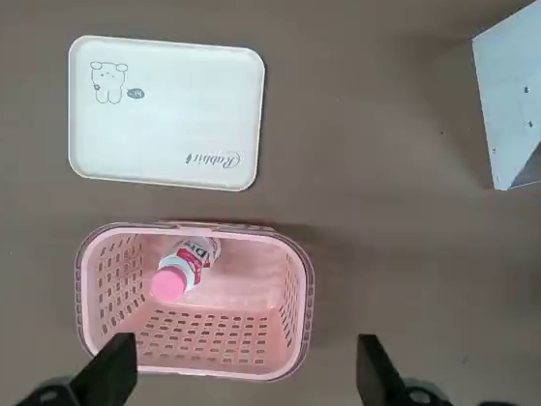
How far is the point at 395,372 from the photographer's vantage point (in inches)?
4.32

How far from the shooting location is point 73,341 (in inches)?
25.98

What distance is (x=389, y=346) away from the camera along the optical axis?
0.646 meters

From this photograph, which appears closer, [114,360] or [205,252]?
[114,360]

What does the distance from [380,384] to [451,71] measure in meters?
0.600

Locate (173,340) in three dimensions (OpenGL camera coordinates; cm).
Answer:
(-14.5, -20.6, -55.1)

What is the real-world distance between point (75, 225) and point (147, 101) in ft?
0.796

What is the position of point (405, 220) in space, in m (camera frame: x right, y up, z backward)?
(0.221, -0.030, -0.618)

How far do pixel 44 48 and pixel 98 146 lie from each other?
0.562 feet

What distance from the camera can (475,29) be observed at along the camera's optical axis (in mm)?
579

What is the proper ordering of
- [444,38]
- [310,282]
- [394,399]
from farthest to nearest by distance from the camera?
[444,38]
[310,282]
[394,399]

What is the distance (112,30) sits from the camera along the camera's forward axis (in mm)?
591

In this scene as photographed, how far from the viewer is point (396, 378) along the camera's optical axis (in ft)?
0.351

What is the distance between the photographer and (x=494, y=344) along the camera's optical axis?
641 mm

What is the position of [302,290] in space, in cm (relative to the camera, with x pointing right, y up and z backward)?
(3.9, -10.8, -46.1)

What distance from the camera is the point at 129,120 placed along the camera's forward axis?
607 mm

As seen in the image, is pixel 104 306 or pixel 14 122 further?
pixel 14 122

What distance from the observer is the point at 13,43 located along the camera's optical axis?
1.960 feet

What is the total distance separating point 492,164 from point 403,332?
1.022 ft

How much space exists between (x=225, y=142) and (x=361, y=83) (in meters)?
0.232

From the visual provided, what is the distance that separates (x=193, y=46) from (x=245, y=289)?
1.316ft

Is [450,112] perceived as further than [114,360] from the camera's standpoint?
Yes

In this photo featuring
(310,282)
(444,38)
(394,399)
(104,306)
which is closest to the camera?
(394,399)
